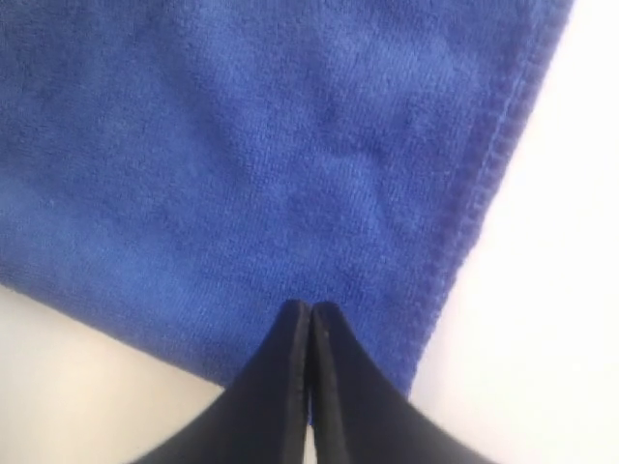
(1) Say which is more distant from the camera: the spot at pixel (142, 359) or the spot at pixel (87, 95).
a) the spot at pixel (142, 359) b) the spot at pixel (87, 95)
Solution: a
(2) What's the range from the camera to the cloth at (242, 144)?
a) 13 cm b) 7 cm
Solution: a
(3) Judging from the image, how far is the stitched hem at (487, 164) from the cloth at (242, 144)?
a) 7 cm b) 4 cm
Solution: a
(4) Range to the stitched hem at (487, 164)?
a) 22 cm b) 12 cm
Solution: b
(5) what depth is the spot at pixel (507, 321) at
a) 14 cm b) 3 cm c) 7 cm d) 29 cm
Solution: a
